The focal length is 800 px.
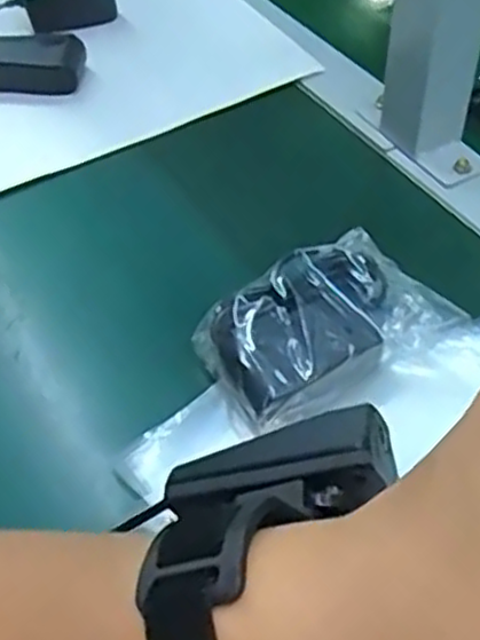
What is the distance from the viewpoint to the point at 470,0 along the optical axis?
17.87 inches

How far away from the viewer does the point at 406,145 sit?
527mm

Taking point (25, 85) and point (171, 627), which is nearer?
point (171, 627)

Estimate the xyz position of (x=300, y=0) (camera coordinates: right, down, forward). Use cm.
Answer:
(14.0, -73.8, 179.5)

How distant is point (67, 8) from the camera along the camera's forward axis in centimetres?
63.4

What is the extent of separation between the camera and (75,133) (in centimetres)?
72.5

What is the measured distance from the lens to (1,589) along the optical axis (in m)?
0.260

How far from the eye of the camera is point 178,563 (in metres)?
0.213

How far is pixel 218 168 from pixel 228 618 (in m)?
0.429

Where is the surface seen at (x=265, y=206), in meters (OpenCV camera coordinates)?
(0.020, -0.089, 0.621)

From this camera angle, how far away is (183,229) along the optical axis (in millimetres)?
596

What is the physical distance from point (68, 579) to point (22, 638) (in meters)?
0.025

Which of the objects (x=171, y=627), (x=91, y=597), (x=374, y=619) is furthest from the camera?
(x=91, y=597)

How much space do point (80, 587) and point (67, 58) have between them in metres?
0.428

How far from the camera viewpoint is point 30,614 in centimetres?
26.2

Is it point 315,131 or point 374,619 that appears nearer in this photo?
point 374,619

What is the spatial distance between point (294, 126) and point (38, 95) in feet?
0.653

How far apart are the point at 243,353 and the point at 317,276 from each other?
0.202ft

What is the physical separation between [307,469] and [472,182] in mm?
328

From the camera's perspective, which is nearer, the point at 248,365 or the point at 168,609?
the point at 168,609

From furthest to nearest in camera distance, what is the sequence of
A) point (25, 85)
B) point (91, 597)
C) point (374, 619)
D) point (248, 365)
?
point (25, 85)
point (248, 365)
point (91, 597)
point (374, 619)

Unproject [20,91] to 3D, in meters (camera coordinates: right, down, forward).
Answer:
(-0.163, -0.170, 0.578)

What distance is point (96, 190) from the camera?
53.5 centimetres
